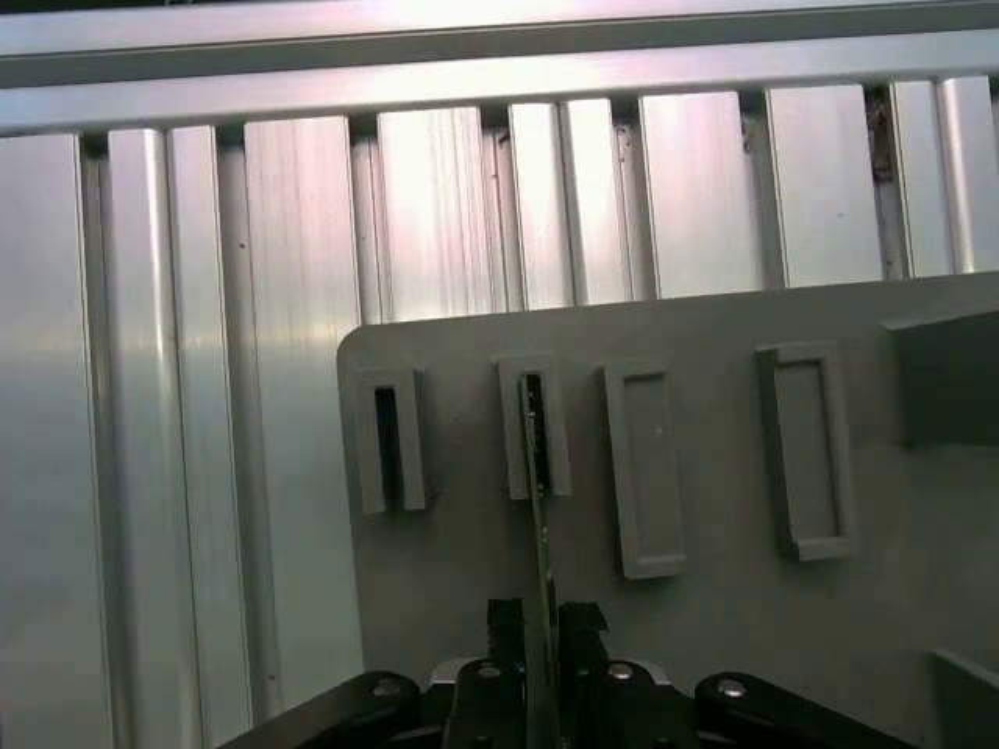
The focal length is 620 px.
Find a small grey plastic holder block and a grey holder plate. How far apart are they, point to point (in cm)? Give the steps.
Small grey plastic holder block: pixel (806, 429), depth: about 16.9 cm
Grey holder plate: pixel (703, 578), depth: about 17.4 cm
Offset in the image plane: about 5.0 cm
Depth offset = 17.4 - 16.9 = 0.5 cm
Distance = sqrt(offset in the image plane^2 + depth offset^2) = sqrt(5.0^2 + 0.5^2) = 5.0 cm
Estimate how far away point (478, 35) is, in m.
0.187
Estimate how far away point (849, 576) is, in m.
0.176
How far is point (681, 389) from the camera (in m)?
0.175
